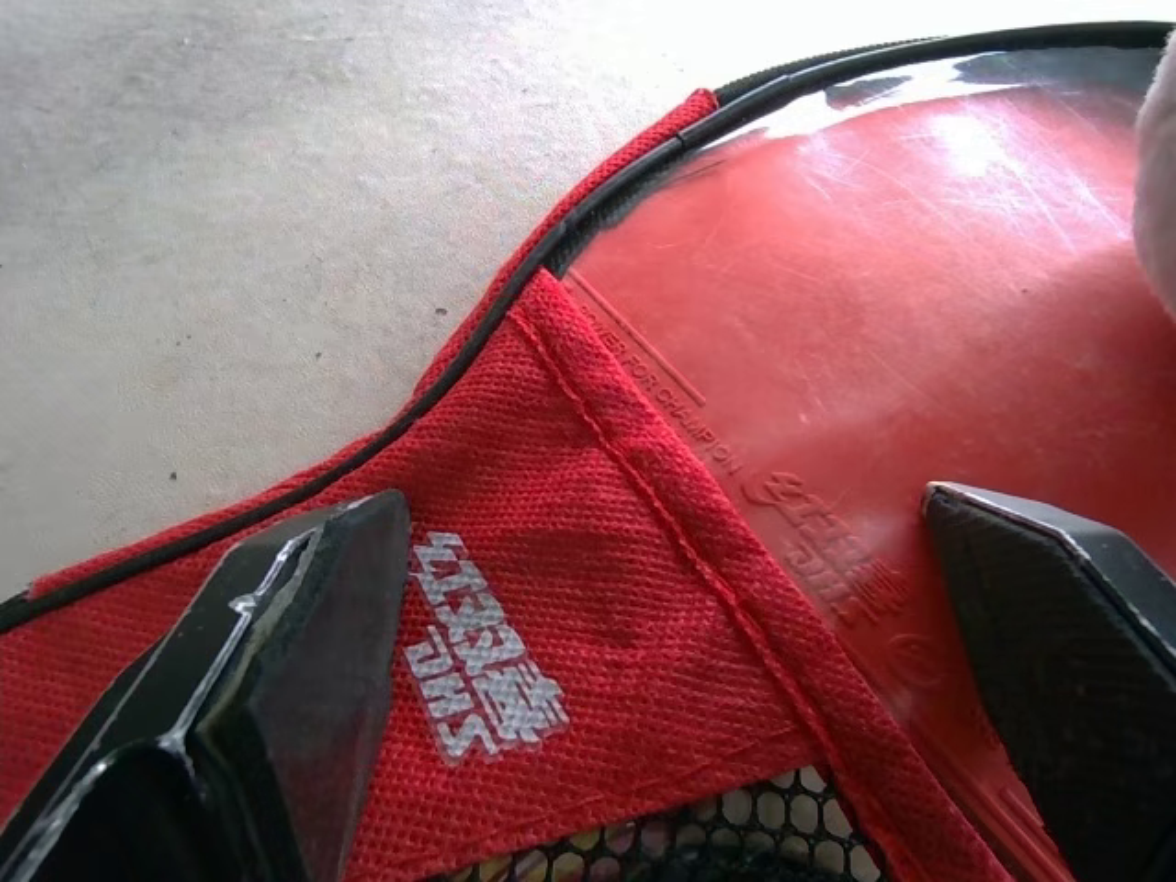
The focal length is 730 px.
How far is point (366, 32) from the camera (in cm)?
16.3
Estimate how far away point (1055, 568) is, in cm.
7.0
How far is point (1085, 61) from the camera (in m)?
0.15
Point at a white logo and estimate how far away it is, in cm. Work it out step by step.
Pixel: (487, 697)
Edges: (418, 682), (507, 622)
Size in the image = sqrt((507 - 418)^2 + (682 - 622)^2) = 107 px
Real size: about 1.3 cm
Depth = focal length * real size / size in the image = 730 * 1.3 / 107 = 8.9 cm
